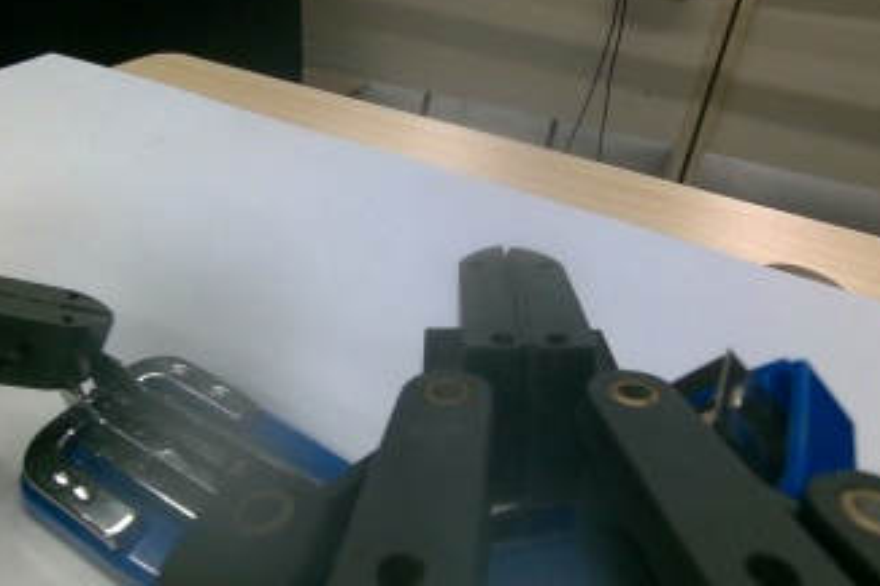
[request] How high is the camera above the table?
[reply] The camera is at 16.5 centimeters.
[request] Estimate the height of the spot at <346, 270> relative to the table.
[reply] Its height is 0.0 centimeters.
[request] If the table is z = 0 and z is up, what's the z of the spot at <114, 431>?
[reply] It's 2.4 centimeters up.
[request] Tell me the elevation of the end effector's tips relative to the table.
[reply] The tips are 9.2 centimeters up.
